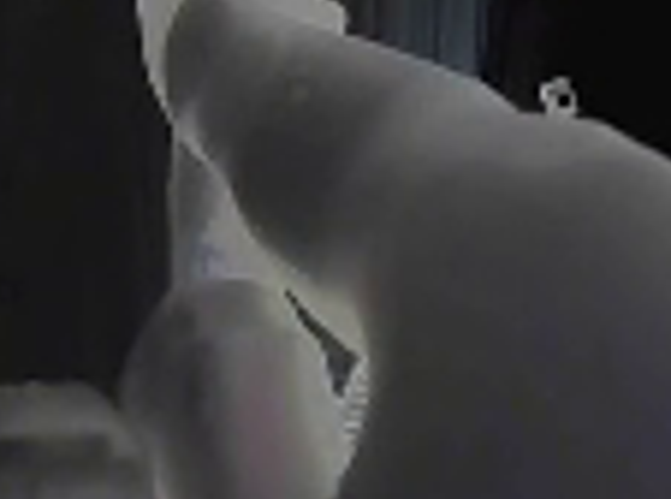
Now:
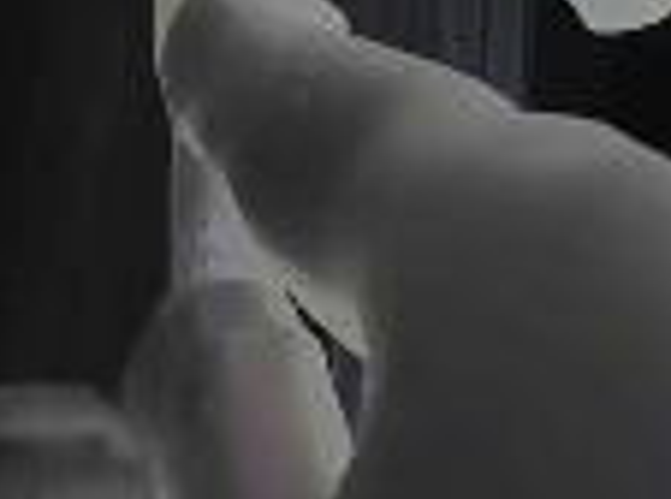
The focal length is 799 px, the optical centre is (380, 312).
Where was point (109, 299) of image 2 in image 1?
[38, 182]
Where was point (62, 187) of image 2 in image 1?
out of view
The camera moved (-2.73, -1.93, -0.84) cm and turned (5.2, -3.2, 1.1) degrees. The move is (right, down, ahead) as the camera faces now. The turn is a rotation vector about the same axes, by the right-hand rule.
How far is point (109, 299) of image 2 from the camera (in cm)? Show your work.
Match in image 1: (38, 182)
Lens distortion: too large to triangulate
Depth ≈ 82.6 cm
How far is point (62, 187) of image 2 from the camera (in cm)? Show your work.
Match in image 1: out of view, so can't triangulate
Depth ≈ 72.9 cm
